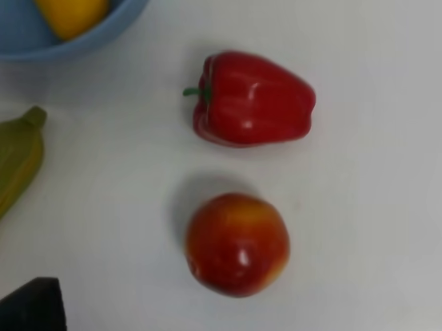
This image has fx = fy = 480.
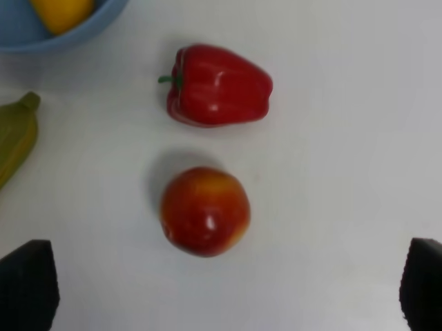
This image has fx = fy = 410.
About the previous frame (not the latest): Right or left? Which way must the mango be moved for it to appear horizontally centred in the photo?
right
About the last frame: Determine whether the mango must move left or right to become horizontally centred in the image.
right
